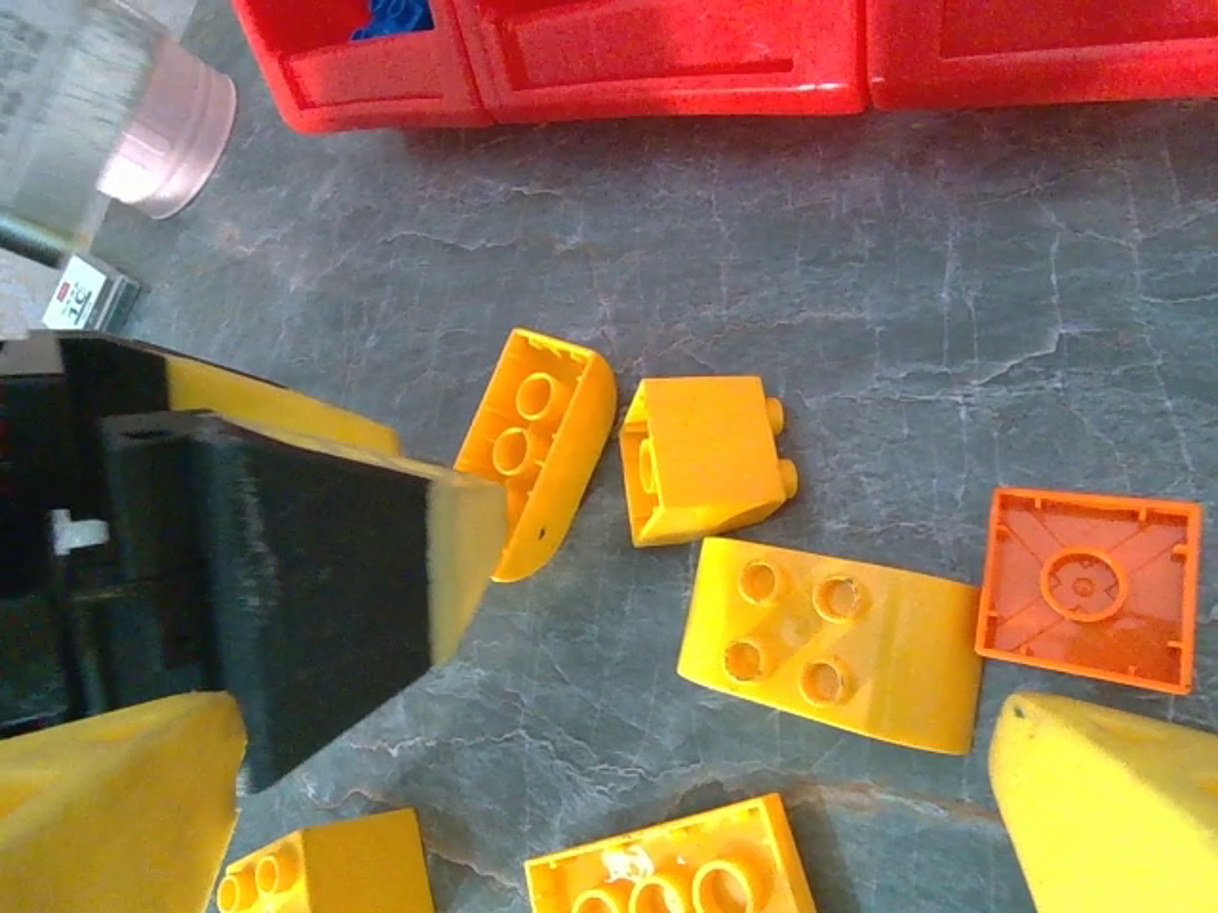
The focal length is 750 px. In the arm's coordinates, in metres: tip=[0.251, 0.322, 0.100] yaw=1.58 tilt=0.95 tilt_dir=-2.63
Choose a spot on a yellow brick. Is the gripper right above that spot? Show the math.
Yellow brick: at (847, 645)
Going straight down, the gripper lands at: (801, 722)
Gap right in the picture ≈ 0.010 m
Gap up in the picture ≈ 0.014 m
Picture right, in the arm's axes = (cos(yaw), sin(yaw)) = (cos(1.58), sin(1.58)) = (-0.009, 1.000)
Picture up, in the arm's axes = (-sin(yaw), cos(yaw)) = (-1.000, -0.009)
Move = gap right * picture right + gap up * picture up = 0.010 * (-0.009, 1.000) + 0.014 * (-1.000, -0.009) = (-0.014, 0.010) m
New position = tip + move = (0.251, 0.322) + (-0.014, 0.010) = (0.237, 0.332) m
Distance to move = sqrt((-0.014)^2 + 0.010^2) = 0.017 m
Lined up (within 0.02 m)? 0.017 < 0.02, so yes
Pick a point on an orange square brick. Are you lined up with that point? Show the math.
Orange square brick: at (1089, 590)
Going straight down, the gripper lands at: (801, 722)
Gap right in the picture ≈ 0.051 m
Gap up in the picture ≈ 0.023 m
Picture right, in the arm's axes = (cos(yaw), sin(yaw)) = (cos(1.58), sin(1.58)) = (-0.009, 1.000)
Picture up, in the arm's axes = (-sin(yaw), cos(yaw)) = (-1.000, -0.009)
Move = gap right * picture right + gap up * picture up = 0.051 * (-0.009, 1.000) + 0.023 * (-1.000, -0.009) = (-0.023, 0.051) m
New position = tip + move = (0.251, 0.322) + (-0.023, 0.051) = (0.228, 0.373) m
Distance to move = sqrt((-0.023)^2 + 0.051^2) = 0.056 m
Lined up (within 0.02 m)? 0.056 >= 0.02, so no
